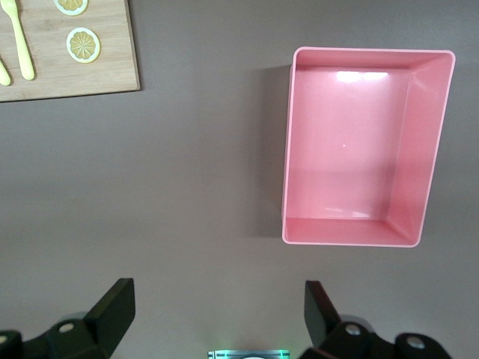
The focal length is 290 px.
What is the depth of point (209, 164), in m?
0.578
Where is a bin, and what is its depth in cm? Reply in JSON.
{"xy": [351, 231], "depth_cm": 55.2}
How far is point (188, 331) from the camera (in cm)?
68.0
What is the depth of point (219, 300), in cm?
65.6
